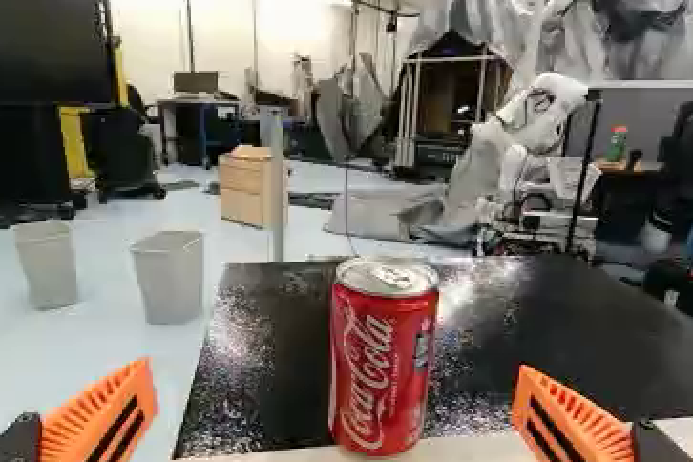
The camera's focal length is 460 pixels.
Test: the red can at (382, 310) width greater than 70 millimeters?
no
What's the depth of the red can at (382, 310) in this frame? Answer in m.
roughly 0.226 meters
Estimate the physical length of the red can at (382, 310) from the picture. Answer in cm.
roughly 11.0 centimeters
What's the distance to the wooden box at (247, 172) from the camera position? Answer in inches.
roughly 141.9 inches
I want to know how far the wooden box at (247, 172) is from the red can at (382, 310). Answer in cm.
roughly 355.3 centimeters
